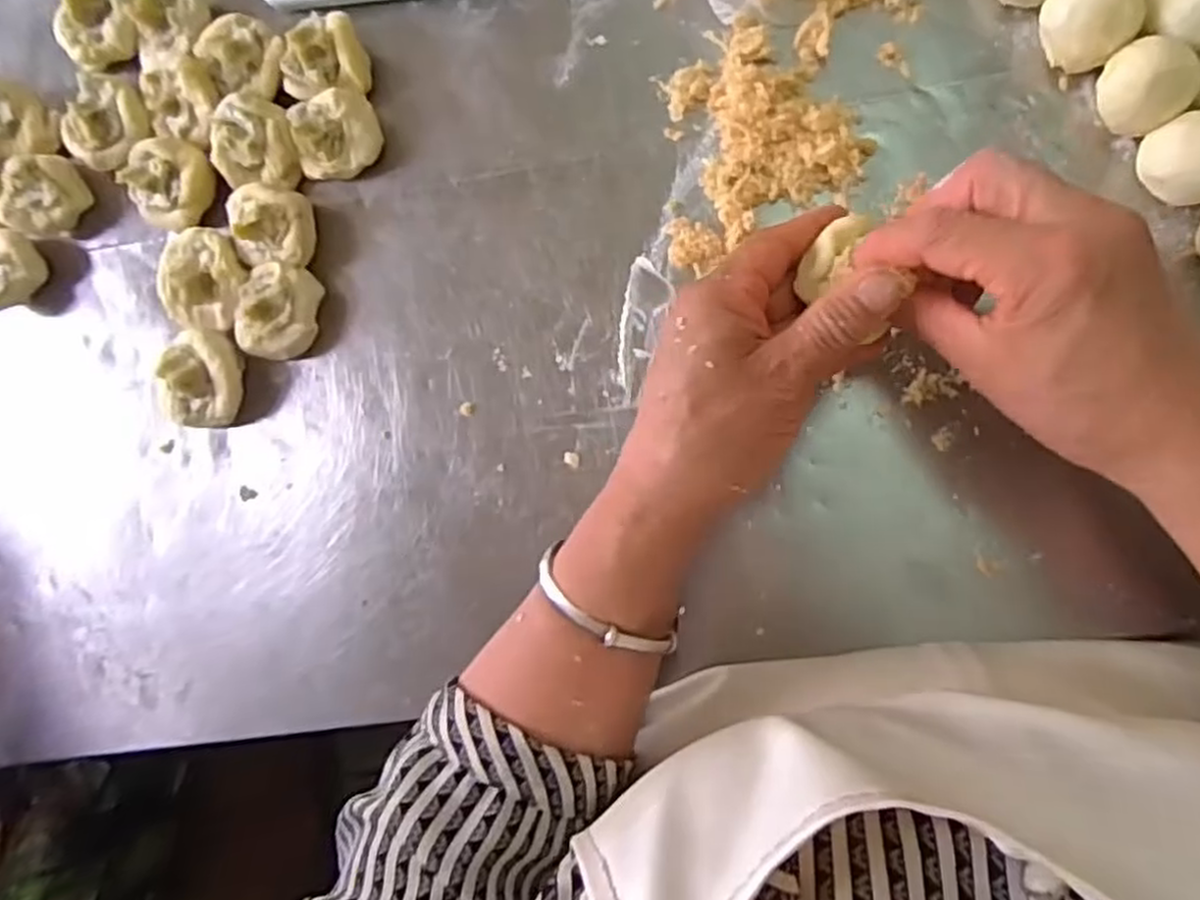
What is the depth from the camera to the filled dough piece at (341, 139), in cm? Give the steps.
Edge pixels: (323, 90), (352, 180)
Physical size across the line of sight ≈ 5.3 cm
Apparent size = sqrt((352 - 323)^2 + (180 - 90)^2) = 95 px
Focal length ≈ 750 px
Depth = focal length * physical size / apparent size = 750 * 5.3 / 95 = 41.8 cm
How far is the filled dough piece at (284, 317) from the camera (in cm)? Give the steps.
Edge pixels: (279, 261), (279, 362)
Physical size across the line of sight ≈ 5.6 cm
Apparent size = 362 - 261 = 101 px
Depth = focal length * physical size / apparent size = 750 * 5.6 / 101 = 41.6 cm
